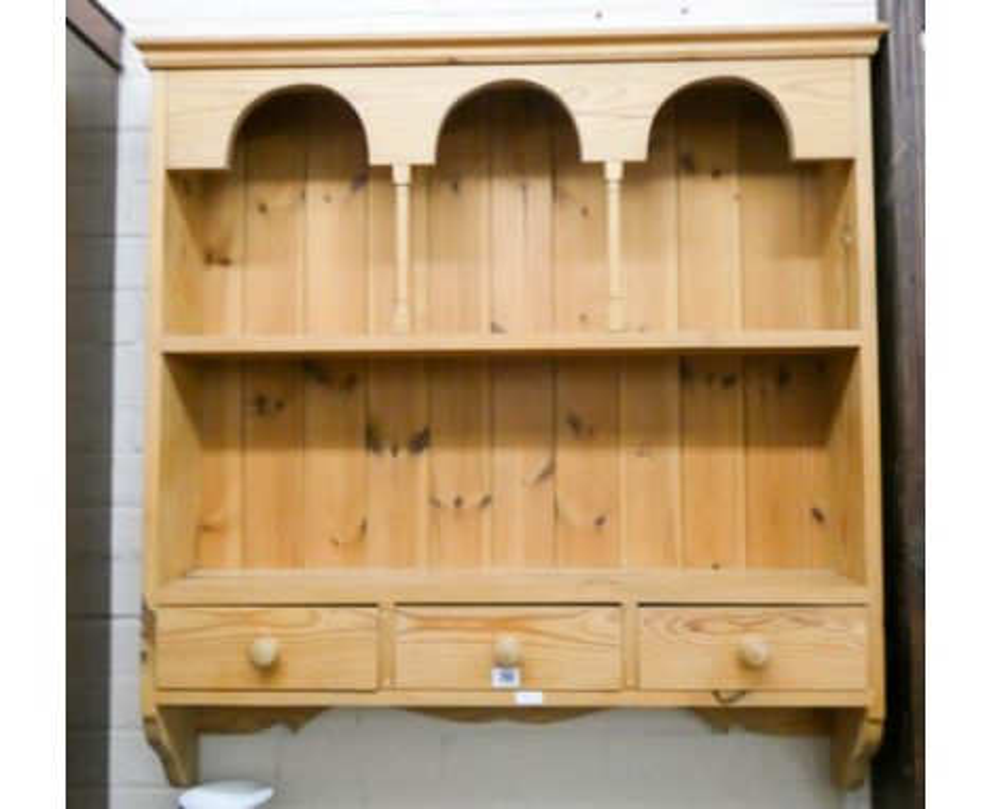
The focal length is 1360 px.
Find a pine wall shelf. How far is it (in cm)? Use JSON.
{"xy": [513, 382], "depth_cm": 152.9}
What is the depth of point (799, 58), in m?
1.419
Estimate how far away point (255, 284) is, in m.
1.545
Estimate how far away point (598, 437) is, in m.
1.523
